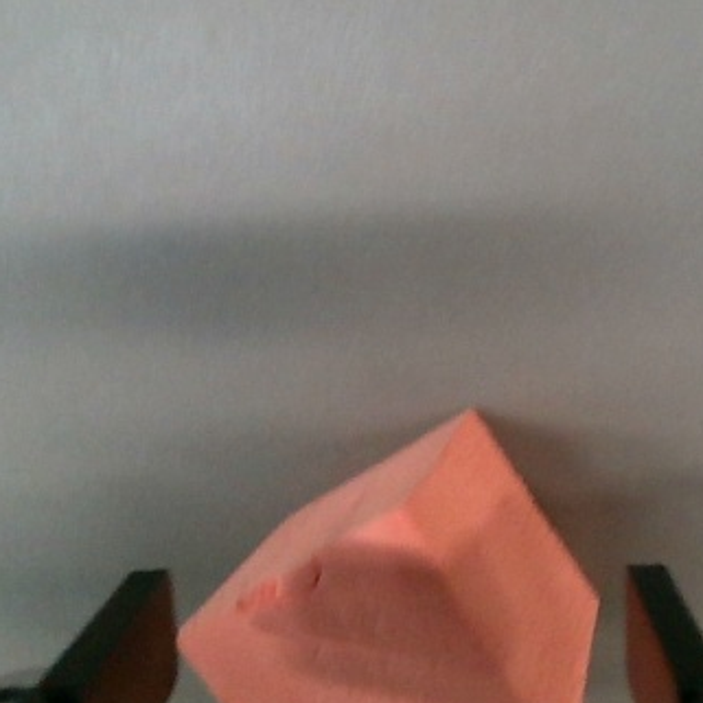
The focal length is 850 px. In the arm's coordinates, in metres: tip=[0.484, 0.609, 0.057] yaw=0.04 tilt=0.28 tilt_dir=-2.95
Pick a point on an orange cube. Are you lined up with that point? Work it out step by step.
Orange cube: at (406, 638)
Going straight down, the gripper lands at: (400, 587)
Error right in the picture ≈ 0.005 m
Error up in the picture ≈ -0.003 m
Picture right, in the arm's axes = (cos(yaw), sin(yaw)) = (cos(0.04), sin(0.04)) = (0.999, 0.040)
Picture up, in the arm's axes = (-sin(yaw), cos(yaw)) = (-0.040, 0.999)
Move = error right · picture right + error up · picture up = 0.005 · (0.999, 0.040) + (-0.003) · (-0.040, 0.999) = (0.005, -0.003) m
Target = tip + move = (0.484, 0.609) + (0.005, -0.003) = (0.489, 0.606) m
Distance to move = √(0.005² + (-0.003)²) = 0.006 m
Lined up (within 0.02 m)? 0.006 < 0.02, so yes
